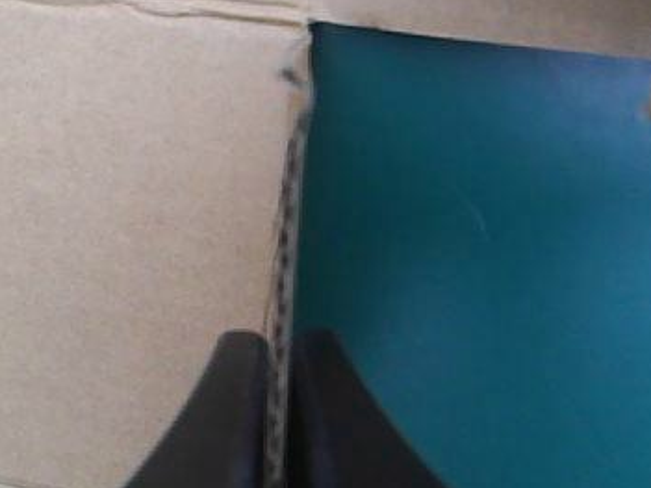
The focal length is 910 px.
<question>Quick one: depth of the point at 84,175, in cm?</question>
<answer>approximately 18.1 centimetres</answer>
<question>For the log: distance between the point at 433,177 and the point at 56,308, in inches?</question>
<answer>approximately 3.3 inches</answer>
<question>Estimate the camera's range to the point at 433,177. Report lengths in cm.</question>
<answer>approximately 17.1 centimetres</answer>
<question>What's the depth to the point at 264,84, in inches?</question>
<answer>approximately 6.7 inches</answer>
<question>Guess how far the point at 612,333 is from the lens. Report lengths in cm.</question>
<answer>approximately 17.6 centimetres</answer>
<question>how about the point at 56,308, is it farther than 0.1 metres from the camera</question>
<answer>yes</answer>
